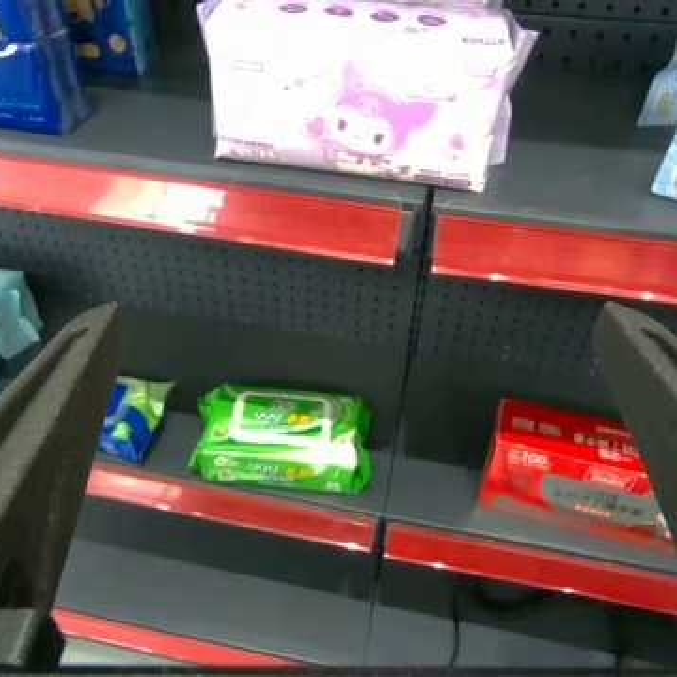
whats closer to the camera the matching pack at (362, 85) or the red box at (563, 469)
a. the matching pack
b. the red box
a. the matching pack
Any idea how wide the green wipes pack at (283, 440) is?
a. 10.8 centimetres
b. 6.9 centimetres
a. 10.8 centimetres
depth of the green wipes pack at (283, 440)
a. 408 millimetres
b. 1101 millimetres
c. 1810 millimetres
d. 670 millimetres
d. 670 millimetres
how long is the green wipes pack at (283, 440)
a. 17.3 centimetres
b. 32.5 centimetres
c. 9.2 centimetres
a. 17.3 centimetres
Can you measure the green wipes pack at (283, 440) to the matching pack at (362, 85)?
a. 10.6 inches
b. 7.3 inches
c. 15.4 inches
c. 15.4 inches
